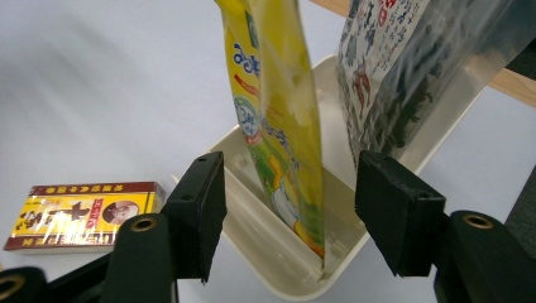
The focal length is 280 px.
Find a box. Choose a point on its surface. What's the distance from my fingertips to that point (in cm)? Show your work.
Where the fingertips would meet: at (289, 167), depth: about 11.2 cm
Box: at (73, 215), depth: about 24.5 cm
Ahead = object depth - fingertip depth = 24.5 - 11.2 = 13.3 cm
Right of the fingertips: about -18.3 cm
Down from the fingertips: about 5.1 cm
Distance = sqrt(ahead^2 + right^2 + down^2) = sqrt(13.3^2 + (-18.3)^2 + 5.1^2) = 23.2 cm
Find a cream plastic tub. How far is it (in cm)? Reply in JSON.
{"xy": [285, 264], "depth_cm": 23.3}
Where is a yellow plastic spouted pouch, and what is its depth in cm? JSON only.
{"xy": [271, 75], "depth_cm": 12.1}
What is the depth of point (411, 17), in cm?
13.6
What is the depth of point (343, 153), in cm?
29.8
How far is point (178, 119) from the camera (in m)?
0.329
